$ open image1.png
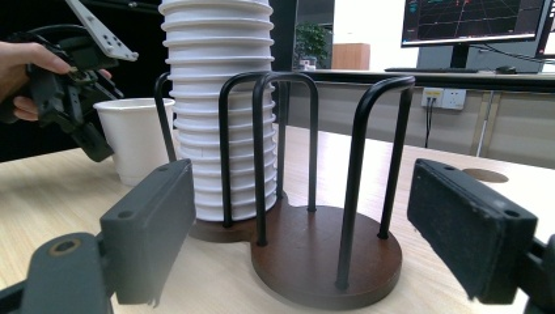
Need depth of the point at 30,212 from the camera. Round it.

0.28 metres

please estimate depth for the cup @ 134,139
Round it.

0.31 metres

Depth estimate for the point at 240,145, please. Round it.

0.22 metres

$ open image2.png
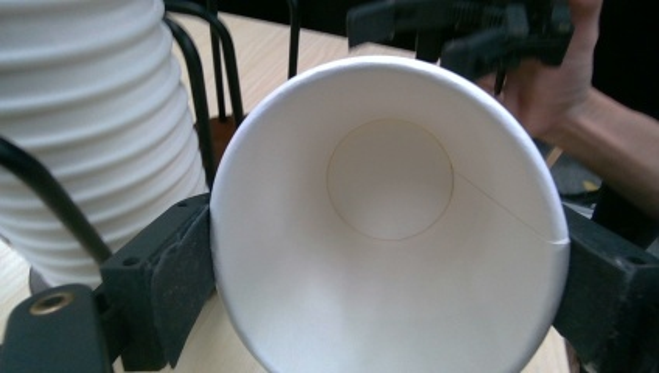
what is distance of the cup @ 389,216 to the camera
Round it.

0.12 metres

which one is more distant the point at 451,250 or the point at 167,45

the point at 167,45

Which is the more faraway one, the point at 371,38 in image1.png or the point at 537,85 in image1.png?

the point at 371,38 in image1.png

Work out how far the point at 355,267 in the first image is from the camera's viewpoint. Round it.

0.18 metres

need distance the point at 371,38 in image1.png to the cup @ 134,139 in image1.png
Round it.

4.46 metres

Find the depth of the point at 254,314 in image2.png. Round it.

0.09 metres

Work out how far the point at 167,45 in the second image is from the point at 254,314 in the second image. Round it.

0.11 metres

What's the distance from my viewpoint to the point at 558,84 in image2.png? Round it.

0.23 metres

